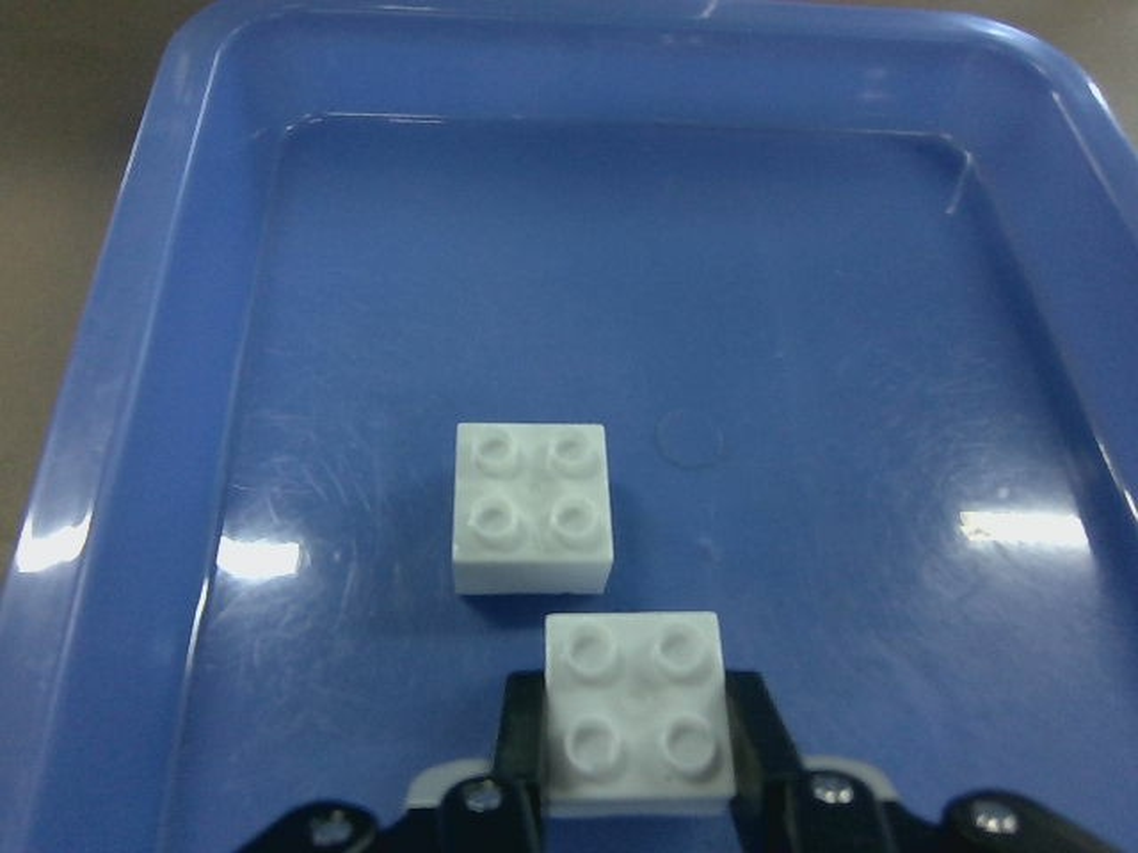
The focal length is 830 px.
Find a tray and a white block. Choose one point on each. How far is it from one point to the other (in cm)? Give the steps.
Tray: pixel (808, 247), depth: about 23.9 cm
White block: pixel (530, 480), depth: about 17.2 cm
Difference across the image: about 9.9 cm
Depth difference = 23.9 - 17.2 = 6.7 cm
Distance = sqrt(difference across the image^2 + depth difference^2) = sqrt(9.9^2 + 6.7^2) = 12.0 cm
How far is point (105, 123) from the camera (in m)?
0.241
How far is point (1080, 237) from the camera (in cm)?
22.9
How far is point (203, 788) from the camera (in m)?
0.152
